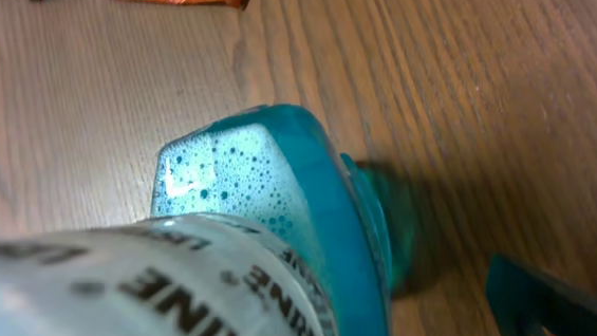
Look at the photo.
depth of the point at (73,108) 23.0 cm
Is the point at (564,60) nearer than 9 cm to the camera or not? no
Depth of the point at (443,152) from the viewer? 17.1 cm
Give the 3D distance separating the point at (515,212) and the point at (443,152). 4.3 cm
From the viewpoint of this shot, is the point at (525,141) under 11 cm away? no
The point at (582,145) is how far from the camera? 15.6 cm
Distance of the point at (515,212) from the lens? 16.0 cm
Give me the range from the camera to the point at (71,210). 22.3 cm
